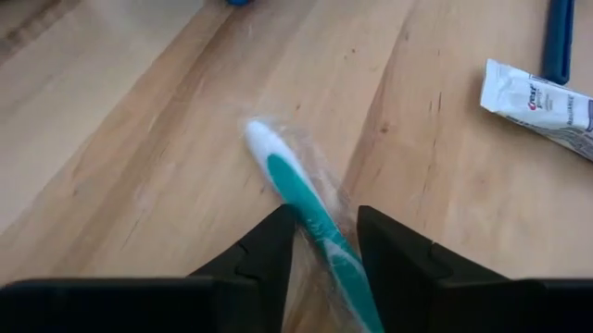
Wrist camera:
[INFO] the toothbrush at <301, 200> vertical alignment error from the gripper's centerline, hand camera: Up: 1 cm
[INFO] three-part TCP move to the small white tube at <540, 98>: Right: 10 cm, up: 4 cm, forward: 4 cm
[INFO] hand lateral shift for the toothbrush at <301, 200>: Left: 1 cm
